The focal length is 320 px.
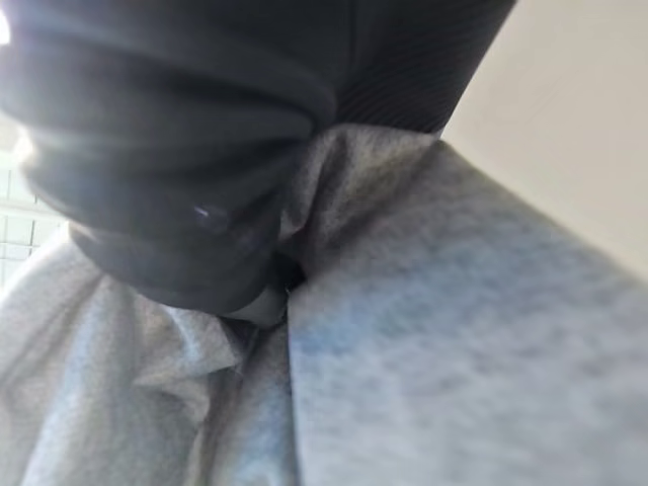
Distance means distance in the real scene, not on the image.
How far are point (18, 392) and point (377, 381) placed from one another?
3.29 inches

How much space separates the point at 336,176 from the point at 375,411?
0.056m

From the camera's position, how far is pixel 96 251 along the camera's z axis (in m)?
0.063

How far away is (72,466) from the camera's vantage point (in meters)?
0.069

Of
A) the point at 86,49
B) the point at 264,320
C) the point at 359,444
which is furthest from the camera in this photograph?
the point at 264,320

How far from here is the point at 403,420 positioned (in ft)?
0.196

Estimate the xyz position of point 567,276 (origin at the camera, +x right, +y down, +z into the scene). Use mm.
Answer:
(47, 3, 58)

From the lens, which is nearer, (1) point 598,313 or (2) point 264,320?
(1) point 598,313

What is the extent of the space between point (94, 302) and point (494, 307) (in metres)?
0.090

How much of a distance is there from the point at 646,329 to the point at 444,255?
0.112 feet

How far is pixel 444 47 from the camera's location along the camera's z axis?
0.065 m

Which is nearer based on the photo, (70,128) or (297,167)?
(70,128)

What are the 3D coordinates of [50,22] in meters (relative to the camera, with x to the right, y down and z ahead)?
(-0.031, -0.029, 0.038)

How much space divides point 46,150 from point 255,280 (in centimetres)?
4.6

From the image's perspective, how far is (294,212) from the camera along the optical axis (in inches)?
3.39

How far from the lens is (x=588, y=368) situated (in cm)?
5.0

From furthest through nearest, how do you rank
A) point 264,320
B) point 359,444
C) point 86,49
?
point 264,320 → point 359,444 → point 86,49

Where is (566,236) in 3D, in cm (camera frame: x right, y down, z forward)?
(4.9, -0.4, 6.1)

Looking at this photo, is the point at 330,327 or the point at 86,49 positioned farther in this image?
the point at 330,327

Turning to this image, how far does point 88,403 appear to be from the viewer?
2.87 inches

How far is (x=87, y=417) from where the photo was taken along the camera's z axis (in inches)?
2.84

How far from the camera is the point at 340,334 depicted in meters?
0.077
